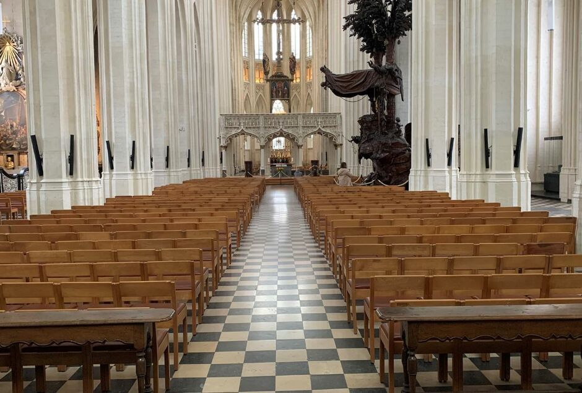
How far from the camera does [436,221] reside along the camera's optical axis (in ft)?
25.3

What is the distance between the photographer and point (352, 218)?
318 inches

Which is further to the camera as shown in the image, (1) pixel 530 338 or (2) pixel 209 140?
(2) pixel 209 140

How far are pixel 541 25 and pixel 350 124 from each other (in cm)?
1446

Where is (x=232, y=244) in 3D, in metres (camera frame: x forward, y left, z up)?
(11.12, 1.37, -1.12)

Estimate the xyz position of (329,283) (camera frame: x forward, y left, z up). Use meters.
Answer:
(7.26, -0.58, -1.32)

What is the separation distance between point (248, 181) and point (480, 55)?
1481 centimetres

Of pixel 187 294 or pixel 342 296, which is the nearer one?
pixel 187 294

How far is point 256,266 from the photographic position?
8.55 meters

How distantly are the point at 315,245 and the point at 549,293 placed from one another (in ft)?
22.4

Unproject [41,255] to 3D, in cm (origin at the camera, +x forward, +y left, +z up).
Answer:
(514, 270, -64)

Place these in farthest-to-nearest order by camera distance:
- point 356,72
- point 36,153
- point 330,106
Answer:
point 330,106 > point 356,72 > point 36,153

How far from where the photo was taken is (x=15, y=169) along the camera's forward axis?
25766mm

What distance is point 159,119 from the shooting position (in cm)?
2108

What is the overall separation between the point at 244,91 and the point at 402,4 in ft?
120

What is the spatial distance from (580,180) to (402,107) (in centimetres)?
2062

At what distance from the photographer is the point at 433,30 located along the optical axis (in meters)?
15.9

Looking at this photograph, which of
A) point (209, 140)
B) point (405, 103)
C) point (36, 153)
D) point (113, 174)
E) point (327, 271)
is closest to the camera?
point (327, 271)

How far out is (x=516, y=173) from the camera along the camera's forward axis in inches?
444

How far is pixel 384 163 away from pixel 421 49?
16.3ft

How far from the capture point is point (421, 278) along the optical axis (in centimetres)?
389

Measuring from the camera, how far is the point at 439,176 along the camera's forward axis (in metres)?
15.7

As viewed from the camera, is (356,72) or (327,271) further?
(356,72)
